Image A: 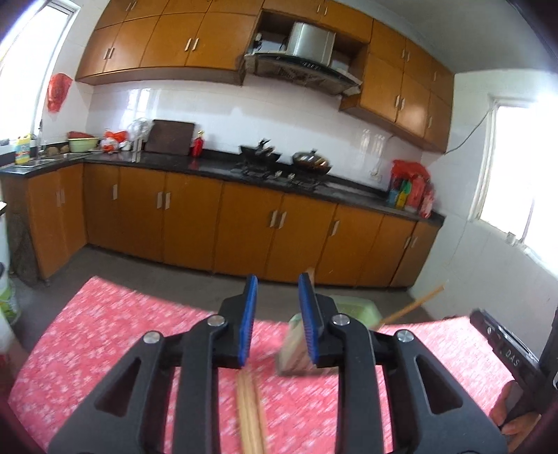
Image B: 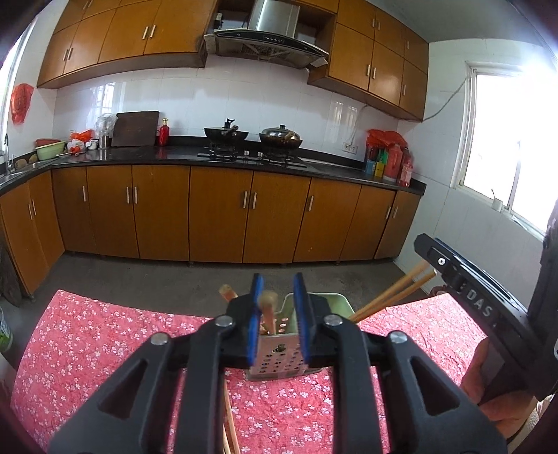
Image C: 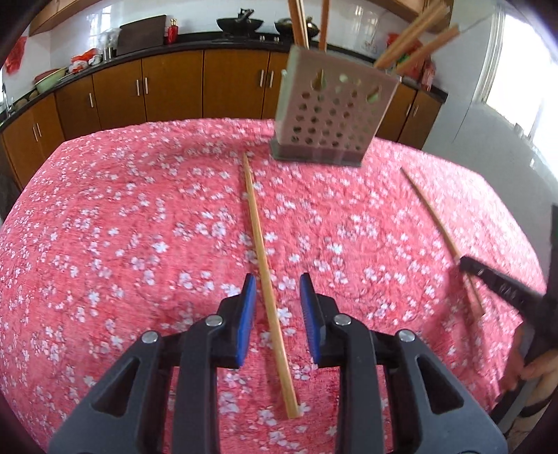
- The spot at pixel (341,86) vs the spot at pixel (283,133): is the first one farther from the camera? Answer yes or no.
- no
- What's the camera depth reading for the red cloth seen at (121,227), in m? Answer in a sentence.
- The camera sees the red cloth seen at (121,227) at a depth of 0.16 m.
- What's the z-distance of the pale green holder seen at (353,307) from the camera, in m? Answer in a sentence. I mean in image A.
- The depth at the pale green holder seen at (353,307) is 0.31 m.
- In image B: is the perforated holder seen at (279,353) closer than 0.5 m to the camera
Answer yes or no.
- yes
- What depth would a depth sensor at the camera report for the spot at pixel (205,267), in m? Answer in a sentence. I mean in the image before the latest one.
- Along the camera's viewing axis, the spot at pixel (205,267) is 1.45 m out.
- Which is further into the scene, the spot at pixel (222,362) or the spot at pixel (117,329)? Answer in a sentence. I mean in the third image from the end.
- When the spot at pixel (222,362) and the spot at pixel (117,329) are compared by camera distance, the farther is the spot at pixel (117,329).
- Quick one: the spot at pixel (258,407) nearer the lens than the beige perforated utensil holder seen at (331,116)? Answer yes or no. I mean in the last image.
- yes
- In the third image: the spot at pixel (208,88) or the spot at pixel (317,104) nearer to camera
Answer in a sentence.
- Between the spot at pixel (208,88) and the spot at pixel (317,104), the one more in the foreground is the spot at pixel (317,104).
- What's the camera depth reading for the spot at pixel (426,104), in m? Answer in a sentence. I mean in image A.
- The distance from the camera to the spot at pixel (426,104) is 1.36 m.
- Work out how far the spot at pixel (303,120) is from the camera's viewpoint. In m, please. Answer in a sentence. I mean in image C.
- The picture puts the spot at pixel (303,120) at a depth of 0.22 m.
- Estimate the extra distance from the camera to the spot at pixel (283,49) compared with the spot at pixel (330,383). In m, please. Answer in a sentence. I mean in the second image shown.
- Relative to the camera, the spot at pixel (283,49) is deeper than the spot at pixel (330,383) by 0.79 m.
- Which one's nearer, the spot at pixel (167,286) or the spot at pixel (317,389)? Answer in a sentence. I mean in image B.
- Between the spot at pixel (167,286) and the spot at pixel (317,389), the one more in the foreground is the spot at pixel (317,389).
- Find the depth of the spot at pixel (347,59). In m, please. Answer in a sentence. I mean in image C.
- Relative to the camera, the spot at pixel (347,59) sits at a depth of 0.16 m.
